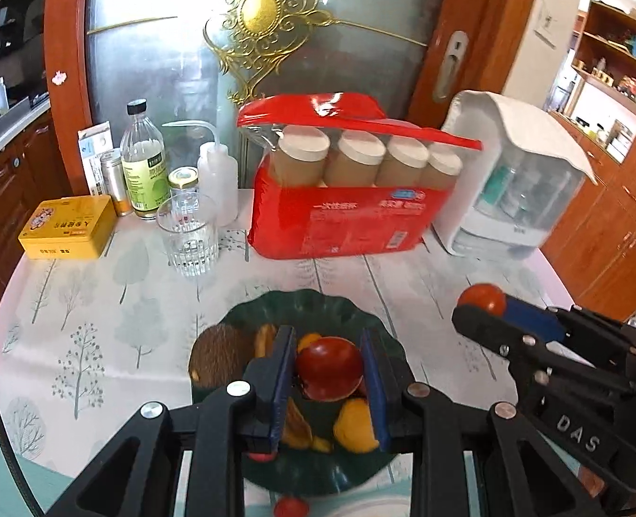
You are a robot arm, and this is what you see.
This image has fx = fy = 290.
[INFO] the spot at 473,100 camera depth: 36.9 centimeters
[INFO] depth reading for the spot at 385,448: 6.7 centimeters
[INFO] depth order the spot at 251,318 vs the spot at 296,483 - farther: The spot at 251,318
